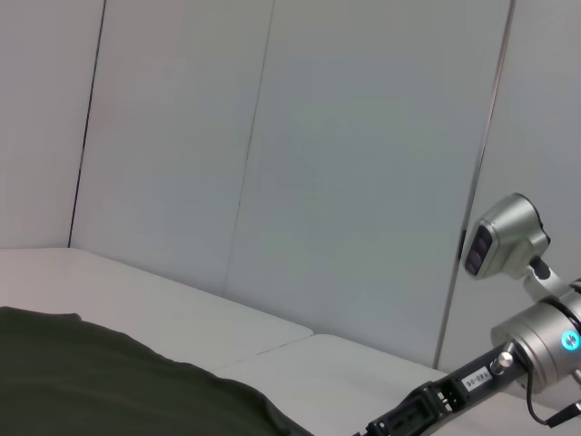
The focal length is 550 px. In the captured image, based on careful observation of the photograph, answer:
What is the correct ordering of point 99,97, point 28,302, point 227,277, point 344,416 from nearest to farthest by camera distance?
point 344,416 → point 28,302 → point 227,277 → point 99,97

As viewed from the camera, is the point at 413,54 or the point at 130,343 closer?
the point at 130,343

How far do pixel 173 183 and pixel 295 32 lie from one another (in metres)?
0.354

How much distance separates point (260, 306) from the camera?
0.952 m

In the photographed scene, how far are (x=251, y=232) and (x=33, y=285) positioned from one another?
0.351m

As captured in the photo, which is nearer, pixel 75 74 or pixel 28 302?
pixel 28 302

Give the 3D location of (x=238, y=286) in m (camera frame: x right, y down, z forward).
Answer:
(-0.081, 0.115, 0.977)

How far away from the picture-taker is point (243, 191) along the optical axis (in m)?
0.970

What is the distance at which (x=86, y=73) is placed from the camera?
3.662ft

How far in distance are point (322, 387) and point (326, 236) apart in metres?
0.300

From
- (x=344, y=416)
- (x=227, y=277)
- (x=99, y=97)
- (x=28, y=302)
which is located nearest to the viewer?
(x=344, y=416)

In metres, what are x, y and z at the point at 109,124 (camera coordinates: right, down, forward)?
(-0.350, -0.194, 1.114)

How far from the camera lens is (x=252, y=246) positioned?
3.160 ft

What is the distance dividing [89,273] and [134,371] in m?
0.428

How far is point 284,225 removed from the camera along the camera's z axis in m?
0.931

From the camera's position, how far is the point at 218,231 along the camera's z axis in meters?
0.998

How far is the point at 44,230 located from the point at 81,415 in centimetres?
71.2

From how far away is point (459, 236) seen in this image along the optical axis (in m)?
0.793

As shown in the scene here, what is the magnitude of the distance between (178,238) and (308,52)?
1.353 feet

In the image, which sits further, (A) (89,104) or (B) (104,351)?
(A) (89,104)

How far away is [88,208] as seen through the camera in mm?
1141

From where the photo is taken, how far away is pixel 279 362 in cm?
70.2

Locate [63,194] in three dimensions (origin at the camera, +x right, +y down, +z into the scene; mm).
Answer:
(-446, -54, 1125)
